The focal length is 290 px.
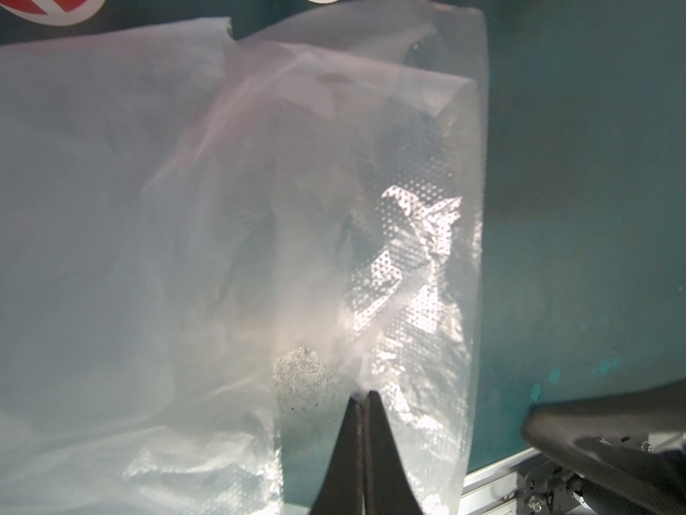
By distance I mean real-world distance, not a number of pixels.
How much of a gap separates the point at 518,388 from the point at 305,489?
0.21m

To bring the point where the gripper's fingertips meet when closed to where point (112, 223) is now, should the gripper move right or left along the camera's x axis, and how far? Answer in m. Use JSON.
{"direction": "left", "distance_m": 0.137}

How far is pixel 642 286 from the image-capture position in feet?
0.99

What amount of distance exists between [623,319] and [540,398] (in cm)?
13.3

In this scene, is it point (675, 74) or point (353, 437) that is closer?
point (353, 437)

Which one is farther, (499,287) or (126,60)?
(499,287)

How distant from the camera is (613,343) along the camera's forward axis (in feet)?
0.98

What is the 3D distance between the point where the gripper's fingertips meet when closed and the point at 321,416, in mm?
143

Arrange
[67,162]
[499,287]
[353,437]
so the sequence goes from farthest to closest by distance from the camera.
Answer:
1. [499,287]
2. [67,162]
3. [353,437]

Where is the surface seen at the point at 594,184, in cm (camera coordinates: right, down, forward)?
(24.8, -6.7, 26.4)

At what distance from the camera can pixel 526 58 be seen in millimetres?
228

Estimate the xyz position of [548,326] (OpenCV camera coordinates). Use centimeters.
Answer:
(20.3, 6.3, 27.1)

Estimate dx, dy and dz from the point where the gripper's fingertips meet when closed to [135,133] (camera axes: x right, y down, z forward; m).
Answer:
(-0.124, -0.114, 0.073)

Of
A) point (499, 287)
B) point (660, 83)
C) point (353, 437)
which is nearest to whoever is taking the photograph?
point (353, 437)

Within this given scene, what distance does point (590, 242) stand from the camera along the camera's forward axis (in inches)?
10.69

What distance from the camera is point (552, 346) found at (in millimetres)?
275

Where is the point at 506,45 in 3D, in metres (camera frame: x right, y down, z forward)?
(0.134, -0.163, 0.222)

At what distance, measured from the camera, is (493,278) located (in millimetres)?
246

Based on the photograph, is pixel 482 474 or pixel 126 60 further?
pixel 482 474

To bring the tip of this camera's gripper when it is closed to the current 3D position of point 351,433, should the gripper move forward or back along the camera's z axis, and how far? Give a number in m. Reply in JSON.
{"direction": "back", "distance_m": 0.020}

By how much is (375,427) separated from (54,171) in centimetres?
20.3

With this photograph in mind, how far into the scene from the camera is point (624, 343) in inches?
11.96

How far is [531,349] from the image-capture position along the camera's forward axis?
0.27 meters

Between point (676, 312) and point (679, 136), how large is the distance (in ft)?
0.64

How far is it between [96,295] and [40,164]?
0.07 meters

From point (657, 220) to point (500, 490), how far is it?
0.32 metres

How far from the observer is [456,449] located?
0.26 m
